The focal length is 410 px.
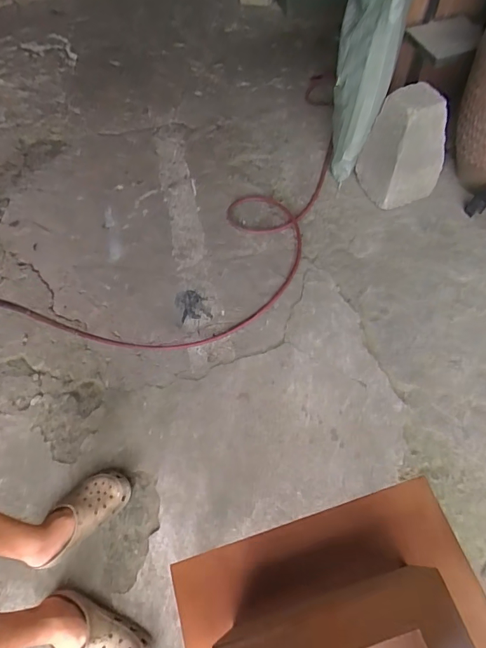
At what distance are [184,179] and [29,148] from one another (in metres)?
0.685

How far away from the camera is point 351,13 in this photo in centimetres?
116.9

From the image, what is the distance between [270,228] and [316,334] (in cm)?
42.4

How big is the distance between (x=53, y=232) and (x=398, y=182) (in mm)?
1159

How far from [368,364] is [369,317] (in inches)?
5.43

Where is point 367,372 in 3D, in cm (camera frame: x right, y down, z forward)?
(32.7, 12.8, 108.2)

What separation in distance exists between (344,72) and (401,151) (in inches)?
11.53

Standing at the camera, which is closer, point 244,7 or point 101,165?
point 101,165

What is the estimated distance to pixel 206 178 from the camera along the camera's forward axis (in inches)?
59.36

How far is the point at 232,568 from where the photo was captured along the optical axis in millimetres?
491

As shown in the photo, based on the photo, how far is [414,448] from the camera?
3.315ft

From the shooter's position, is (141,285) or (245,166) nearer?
(141,285)

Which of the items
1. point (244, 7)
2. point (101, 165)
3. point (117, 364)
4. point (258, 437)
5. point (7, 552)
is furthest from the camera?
point (244, 7)

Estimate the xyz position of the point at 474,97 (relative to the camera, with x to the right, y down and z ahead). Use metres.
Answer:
(0.644, -0.629, 1.152)

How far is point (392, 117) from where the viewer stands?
1.199 meters

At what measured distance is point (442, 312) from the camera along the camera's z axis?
45.25 inches

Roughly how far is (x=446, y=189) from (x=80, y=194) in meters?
1.272

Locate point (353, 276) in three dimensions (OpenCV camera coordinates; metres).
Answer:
(0.331, -0.143, 1.234)

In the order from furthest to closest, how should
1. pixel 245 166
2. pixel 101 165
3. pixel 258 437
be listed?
1. pixel 101 165
2. pixel 245 166
3. pixel 258 437

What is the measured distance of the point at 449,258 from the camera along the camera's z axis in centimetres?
122.3

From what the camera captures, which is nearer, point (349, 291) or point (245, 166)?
point (349, 291)

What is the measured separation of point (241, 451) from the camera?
1.006 meters

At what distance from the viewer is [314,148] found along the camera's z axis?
59.09 inches
